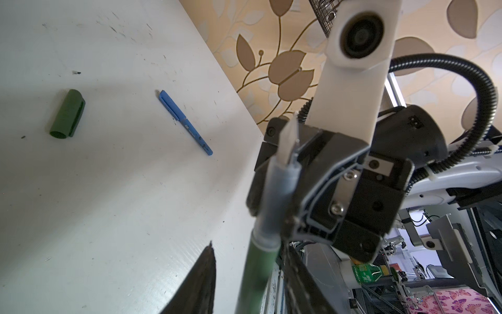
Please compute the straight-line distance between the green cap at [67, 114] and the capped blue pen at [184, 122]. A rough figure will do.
16 cm
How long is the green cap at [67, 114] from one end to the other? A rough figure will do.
6 cm
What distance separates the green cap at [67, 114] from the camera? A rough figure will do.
19 cm
